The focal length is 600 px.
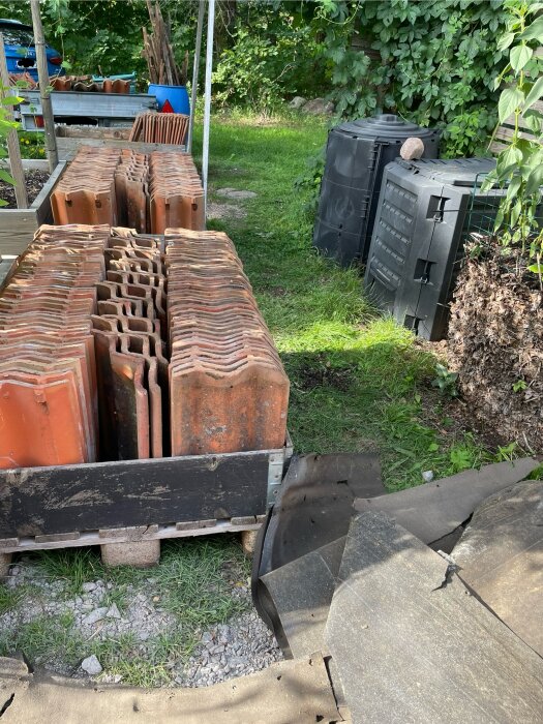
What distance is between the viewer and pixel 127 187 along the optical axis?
15.7 feet

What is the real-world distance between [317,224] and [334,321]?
1.90 meters

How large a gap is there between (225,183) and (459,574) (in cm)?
895

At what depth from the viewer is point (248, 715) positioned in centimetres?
207

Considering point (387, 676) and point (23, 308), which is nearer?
point (387, 676)

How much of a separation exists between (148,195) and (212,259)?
1420 millimetres

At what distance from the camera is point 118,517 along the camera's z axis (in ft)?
8.75

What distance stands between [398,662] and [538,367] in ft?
7.13

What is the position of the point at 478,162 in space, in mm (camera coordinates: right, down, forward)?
(1876, -1806, 5461)

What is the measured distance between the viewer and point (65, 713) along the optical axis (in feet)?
6.86

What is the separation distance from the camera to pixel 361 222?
21.0 ft

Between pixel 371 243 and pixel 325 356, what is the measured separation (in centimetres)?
158

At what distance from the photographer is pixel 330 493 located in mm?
3154

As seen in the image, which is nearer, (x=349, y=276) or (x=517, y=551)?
(x=517, y=551)

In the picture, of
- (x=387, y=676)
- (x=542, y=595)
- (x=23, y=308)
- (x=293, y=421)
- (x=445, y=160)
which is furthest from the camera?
(x=445, y=160)

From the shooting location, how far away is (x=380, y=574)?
2375mm

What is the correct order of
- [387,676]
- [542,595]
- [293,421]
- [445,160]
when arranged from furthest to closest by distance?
[445,160] > [293,421] > [542,595] > [387,676]

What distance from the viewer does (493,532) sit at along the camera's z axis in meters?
2.79

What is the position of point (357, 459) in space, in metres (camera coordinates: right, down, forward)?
(0.48, 0.55, 3.38)

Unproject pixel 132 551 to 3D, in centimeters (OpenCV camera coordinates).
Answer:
(-64, 88, 279)

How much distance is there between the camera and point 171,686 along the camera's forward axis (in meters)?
2.35

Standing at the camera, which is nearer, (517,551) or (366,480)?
(517,551)

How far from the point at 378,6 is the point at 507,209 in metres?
5.09
